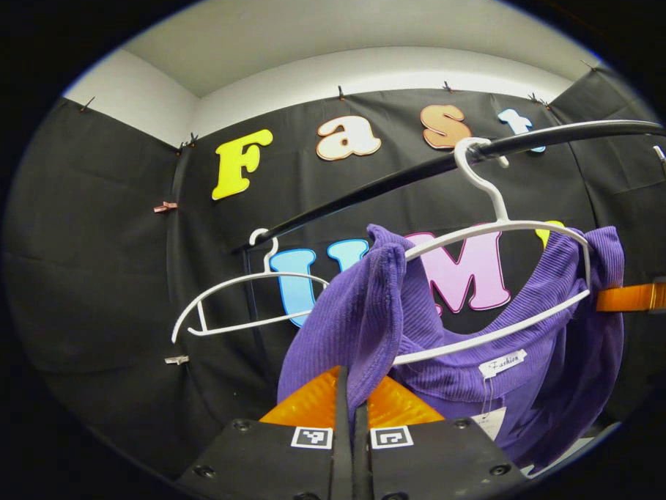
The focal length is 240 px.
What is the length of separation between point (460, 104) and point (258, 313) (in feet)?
4.06

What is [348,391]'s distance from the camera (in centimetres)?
10.0

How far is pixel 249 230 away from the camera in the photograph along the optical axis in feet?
2.65

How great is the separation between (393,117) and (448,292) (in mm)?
754

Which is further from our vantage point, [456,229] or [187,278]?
[187,278]

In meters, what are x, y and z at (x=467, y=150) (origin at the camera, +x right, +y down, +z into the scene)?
(0.116, -0.100, 0.163)

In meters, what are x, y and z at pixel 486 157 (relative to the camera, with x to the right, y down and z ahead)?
(0.133, -0.095, 0.159)

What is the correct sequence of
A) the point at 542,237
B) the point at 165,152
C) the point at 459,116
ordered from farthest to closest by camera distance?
the point at 165,152 → the point at 459,116 → the point at 542,237

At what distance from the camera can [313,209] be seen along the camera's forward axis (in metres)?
0.31

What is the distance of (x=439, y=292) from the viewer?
0.63m

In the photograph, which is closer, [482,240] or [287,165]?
[482,240]

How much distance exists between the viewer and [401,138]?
0.74 m

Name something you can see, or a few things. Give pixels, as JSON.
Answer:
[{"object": "white hanger", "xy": [502, 332]}]

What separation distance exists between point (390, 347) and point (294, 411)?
0.203ft

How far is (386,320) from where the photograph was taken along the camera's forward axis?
11.9cm

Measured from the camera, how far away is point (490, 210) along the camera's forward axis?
2.103 ft

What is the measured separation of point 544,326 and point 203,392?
1.14 metres

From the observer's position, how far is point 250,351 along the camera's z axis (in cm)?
75.6
